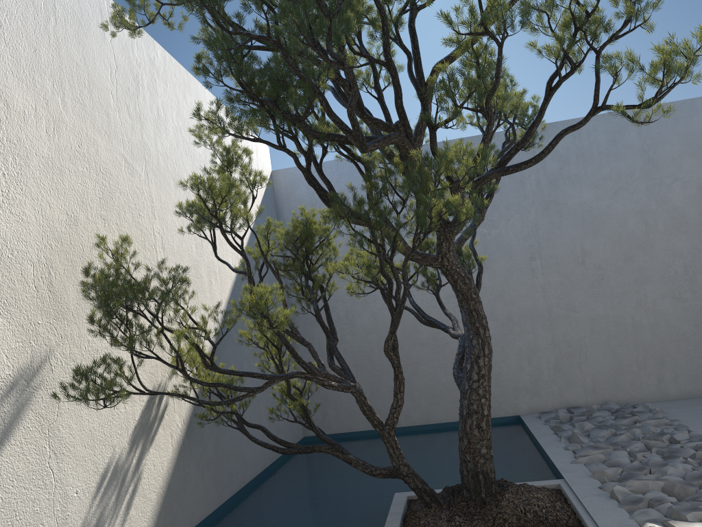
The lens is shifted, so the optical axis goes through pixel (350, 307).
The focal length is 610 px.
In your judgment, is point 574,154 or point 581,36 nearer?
point 581,36

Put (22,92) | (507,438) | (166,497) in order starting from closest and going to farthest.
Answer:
(22,92), (166,497), (507,438)

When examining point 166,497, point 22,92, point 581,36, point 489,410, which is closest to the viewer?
point 581,36

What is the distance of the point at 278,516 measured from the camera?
3.68 m

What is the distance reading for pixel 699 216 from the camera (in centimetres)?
561

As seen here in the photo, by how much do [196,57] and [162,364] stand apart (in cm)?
167

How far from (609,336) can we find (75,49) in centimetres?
493

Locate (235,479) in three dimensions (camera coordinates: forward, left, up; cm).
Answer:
(423, 81, -120)

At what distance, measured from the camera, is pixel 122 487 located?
112 inches

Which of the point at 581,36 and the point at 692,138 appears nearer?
the point at 581,36

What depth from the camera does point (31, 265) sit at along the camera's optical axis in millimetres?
2424

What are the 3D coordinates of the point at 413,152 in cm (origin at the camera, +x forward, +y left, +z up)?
(225, -23, 57)

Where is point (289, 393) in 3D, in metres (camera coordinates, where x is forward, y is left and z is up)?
(3.34, 0.34, -0.47)

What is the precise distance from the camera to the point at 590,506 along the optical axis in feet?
9.90

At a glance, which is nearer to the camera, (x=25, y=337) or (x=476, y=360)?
(x=25, y=337)

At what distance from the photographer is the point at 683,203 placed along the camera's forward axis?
18.5ft

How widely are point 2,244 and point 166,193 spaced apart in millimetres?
1536

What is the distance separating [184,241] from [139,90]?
3.04ft

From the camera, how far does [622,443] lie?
4145 mm

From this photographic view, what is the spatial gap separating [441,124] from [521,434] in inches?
133

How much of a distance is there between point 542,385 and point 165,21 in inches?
177

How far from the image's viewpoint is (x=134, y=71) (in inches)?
138

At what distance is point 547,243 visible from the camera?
582 cm
